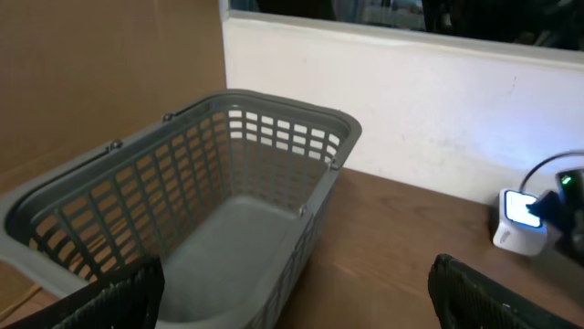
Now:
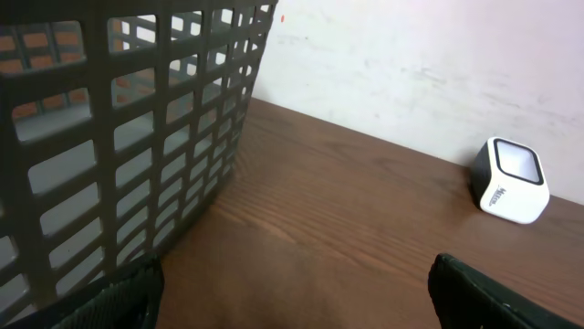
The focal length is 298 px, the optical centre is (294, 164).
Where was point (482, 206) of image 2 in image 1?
[495, 243]
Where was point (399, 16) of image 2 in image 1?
[423, 107]
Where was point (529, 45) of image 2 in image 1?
[526, 121]
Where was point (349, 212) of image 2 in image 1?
[393, 254]
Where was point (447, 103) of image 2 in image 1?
[468, 162]
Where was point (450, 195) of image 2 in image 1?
[471, 234]
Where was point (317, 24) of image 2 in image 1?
[363, 113]
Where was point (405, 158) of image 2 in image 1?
[438, 204]
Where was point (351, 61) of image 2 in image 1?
[391, 136]
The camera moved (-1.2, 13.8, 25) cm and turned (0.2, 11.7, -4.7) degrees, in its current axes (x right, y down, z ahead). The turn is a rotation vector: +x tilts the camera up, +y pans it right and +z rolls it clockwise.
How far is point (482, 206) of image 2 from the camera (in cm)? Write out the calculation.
Match in image 1: (495, 243)
Lens distortion: small
Corrected for the turn = (495, 243) rotated by (-0.2, -11.7, 4.7) degrees = (410, 248)
Disparity in x = 410 − 482 = -72 px
Pixels from centre = 410 − 294 = 116 px
Depth = (focal length × move right − pixels from centre × move ahead) ÷ disparity = (298 × (-1.2) − 116 × 25) ÷ (-72) = (-357.6 − 2900) ÷ (-72) = -3257.6 ÷ (-72) = 45.2 cm
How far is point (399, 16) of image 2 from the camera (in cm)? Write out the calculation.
Match in image 1: (423, 107)
Lens distortion: small
Corrected for the turn = (423, 107) rotated by (-0.2, -11.7, 4.7) degrees = (360, 119)
Disparity in y = 119 − 16 = 103 px
Pixels from centre = 119 − 164 = -45 px
Depth = (focal length × move down − pixels from centre × move ahead) ÷ disparity = (298 × 13.8 − (-45) × 25) ÷ 103 = (4112.4 − (-1125)) ÷ 103 = 5237.4 ÷ 103 = 50.8 cm
